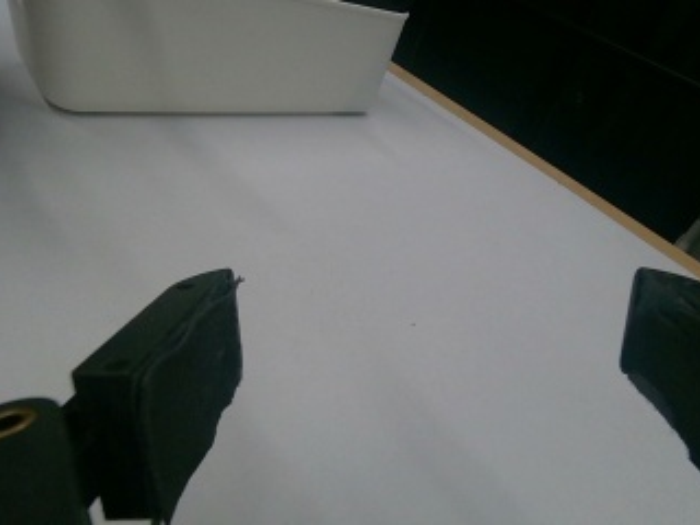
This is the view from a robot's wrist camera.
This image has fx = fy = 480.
Comparing the spot at pixel (372, 307) and the bin at (197, 53), the smaller distance from the camera belongs to the spot at pixel (372, 307).
Comparing the spot at pixel (683, 145) and the spot at pixel (263, 84), the smaller distance from the camera belongs to the spot at pixel (263, 84).
Comparing the spot at pixel (615, 44) and the spot at pixel (82, 27), the smaller distance from the camera belongs to the spot at pixel (82, 27).
The vector from the spot at pixel (289, 504) to the bin at (197, 53) has a length of 11.2 inches.
The spot at pixel (289, 504) appears at a camera distance of 6.4 inches.
